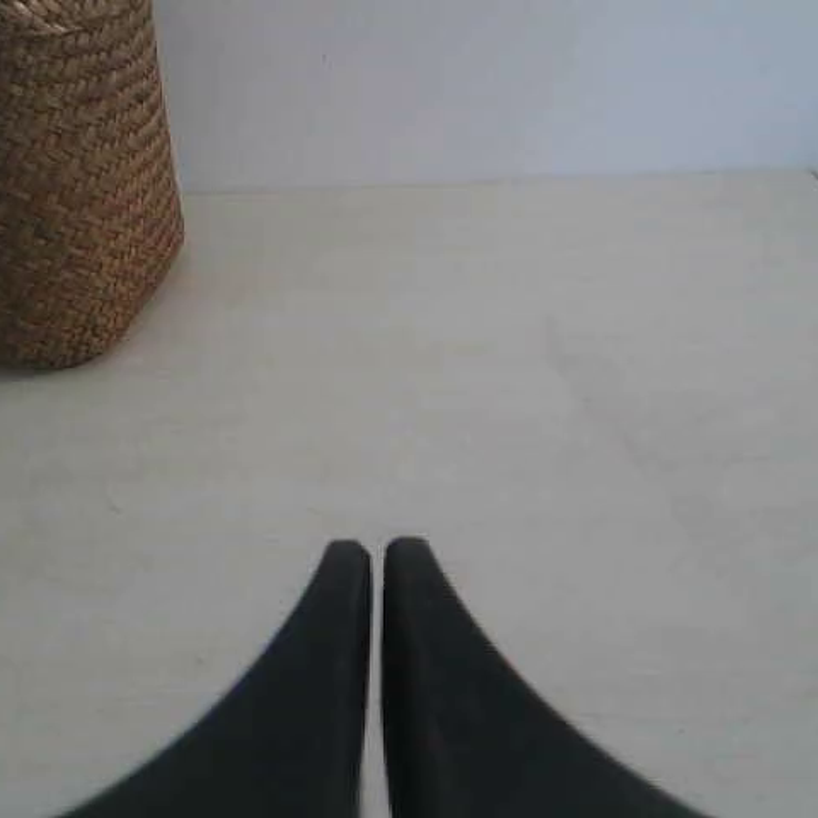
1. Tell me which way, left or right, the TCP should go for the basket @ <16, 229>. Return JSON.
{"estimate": "left"}
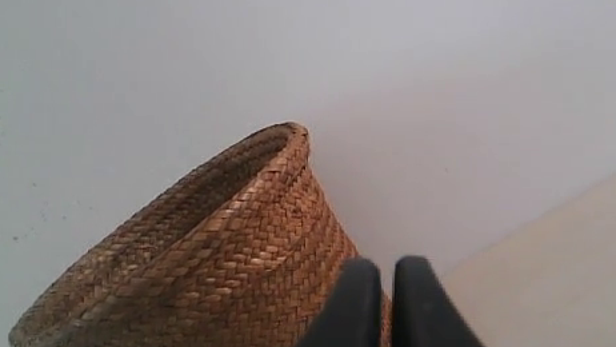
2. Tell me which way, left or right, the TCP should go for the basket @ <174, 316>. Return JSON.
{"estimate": "left"}
